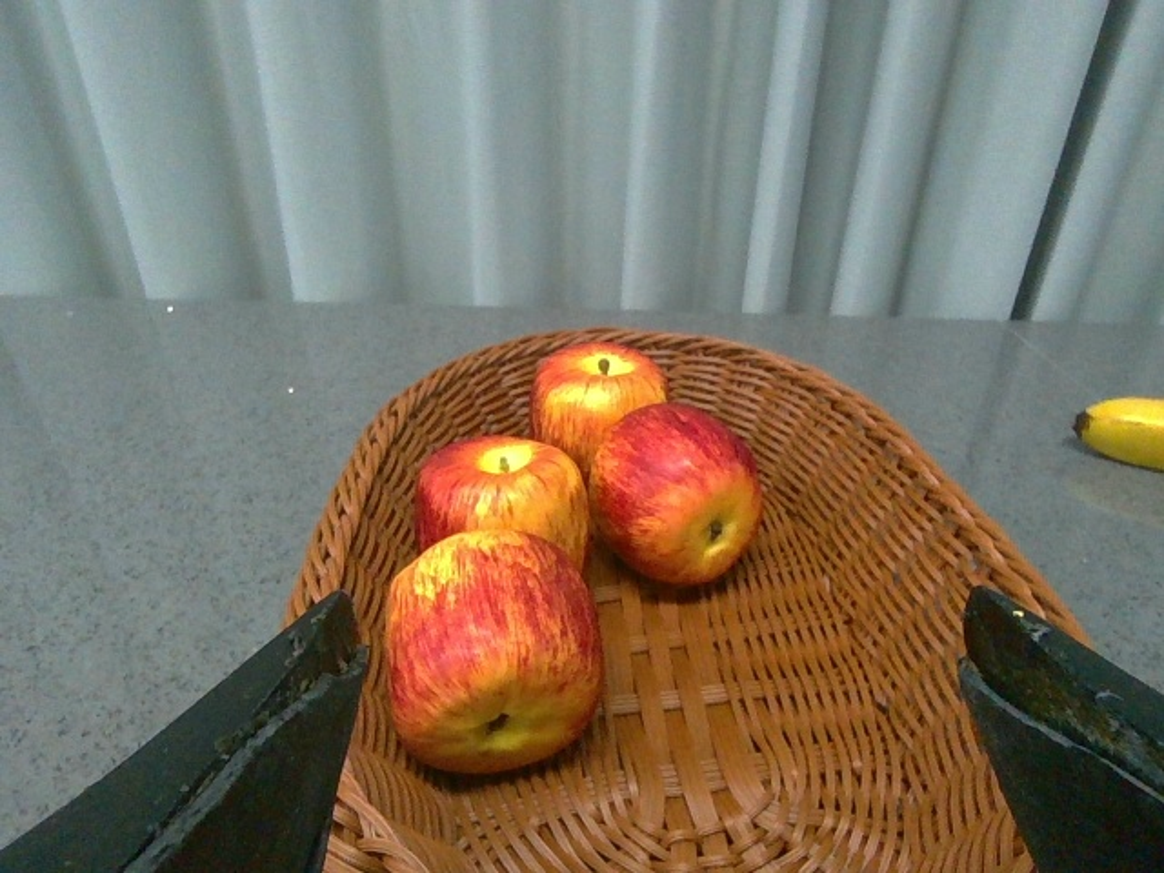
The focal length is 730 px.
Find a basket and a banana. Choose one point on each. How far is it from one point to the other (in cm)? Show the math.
Basket: pixel (782, 726), depth ≈ 25.1 cm
Banana: pixel (1121, 428), depth ≈ 41.7 cm
Gap across the image ≈ 26.6 cm
Depth gap = 41.7 − 25.1 = 16.6 cm
Straight-line distance = √(gap across the image² + depth gap²) = √(26.6² + 16.6²) = 31.4 cm
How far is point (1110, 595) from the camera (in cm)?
32.8
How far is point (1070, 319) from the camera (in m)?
0.664
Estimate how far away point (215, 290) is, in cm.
68.0
